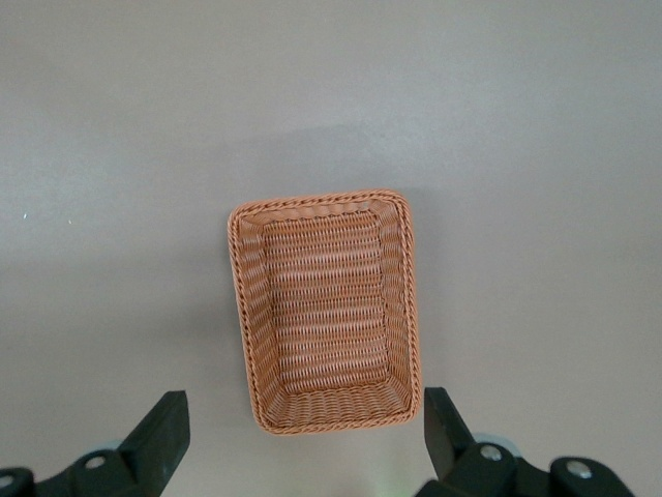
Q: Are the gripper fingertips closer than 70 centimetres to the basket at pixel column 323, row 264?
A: yes
